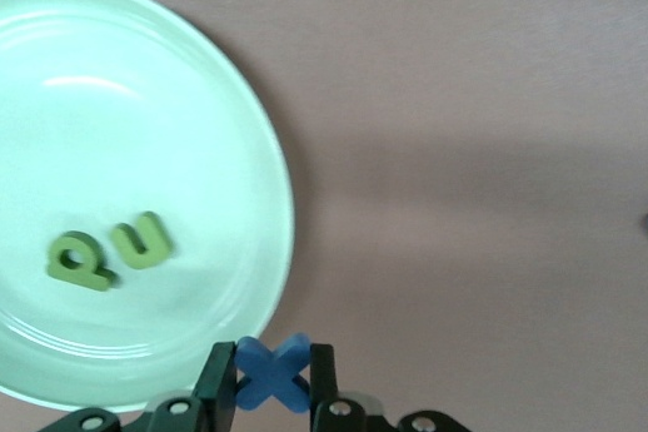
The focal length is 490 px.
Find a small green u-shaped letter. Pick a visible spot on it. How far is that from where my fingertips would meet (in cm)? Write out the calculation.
Where the fingertips would meet: pixel (271, 389), depth ≈ 16.4 cm
Small green u-shaped letter: pixel (143, 247), depth ≈ 23.2 cm
Forward = object depth - fingertip depth = 23.2 - 16.4 = 6.8 cm
Right of the fingertips ≈ -6.6 cm
Down from the fingertips ≈ -4.2 cm
Distance = √(forward² + right² + down²) = √(6.8² + (-6.6)² + (-4.2)²) = 10.4 cm
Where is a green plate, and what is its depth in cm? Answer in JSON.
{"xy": [65, 105], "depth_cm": 22.0}
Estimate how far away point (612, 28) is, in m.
0.205
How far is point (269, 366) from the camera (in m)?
0.149
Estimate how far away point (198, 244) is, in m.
0.233
